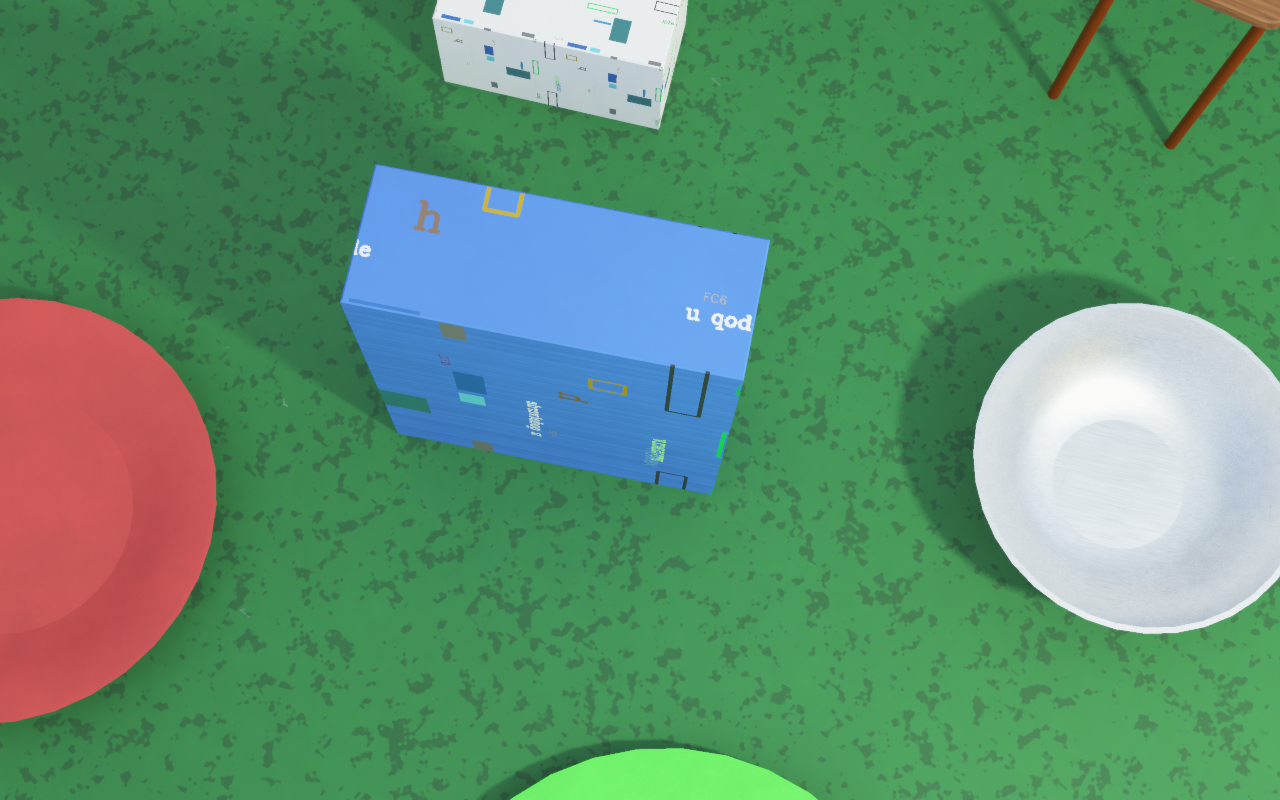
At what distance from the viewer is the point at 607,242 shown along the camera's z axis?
746mm

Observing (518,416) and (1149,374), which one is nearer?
(518,416)

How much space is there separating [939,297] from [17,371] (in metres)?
0.502

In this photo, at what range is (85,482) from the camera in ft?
3.067

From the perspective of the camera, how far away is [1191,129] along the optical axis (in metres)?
1.008

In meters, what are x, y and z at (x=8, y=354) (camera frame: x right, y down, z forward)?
(-0.338, -0.024, 0.945)

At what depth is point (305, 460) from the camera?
94.5 cm

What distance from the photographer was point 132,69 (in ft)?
3.293

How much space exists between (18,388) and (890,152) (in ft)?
1.629

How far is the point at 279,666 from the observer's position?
91.5 cm

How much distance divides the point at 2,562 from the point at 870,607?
45.5 cm

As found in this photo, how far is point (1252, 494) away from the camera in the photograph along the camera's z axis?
93.1 cm

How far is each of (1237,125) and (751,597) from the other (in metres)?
0.393

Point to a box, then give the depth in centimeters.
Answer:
[553,326], 73.6 centimeters

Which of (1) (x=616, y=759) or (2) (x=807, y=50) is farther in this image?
(2) (x=807, y=50)

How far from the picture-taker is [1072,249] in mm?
987

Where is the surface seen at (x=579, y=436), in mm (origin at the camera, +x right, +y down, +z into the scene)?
(-30, 18, 877)

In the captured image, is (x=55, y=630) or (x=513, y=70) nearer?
(x=55, y=630)
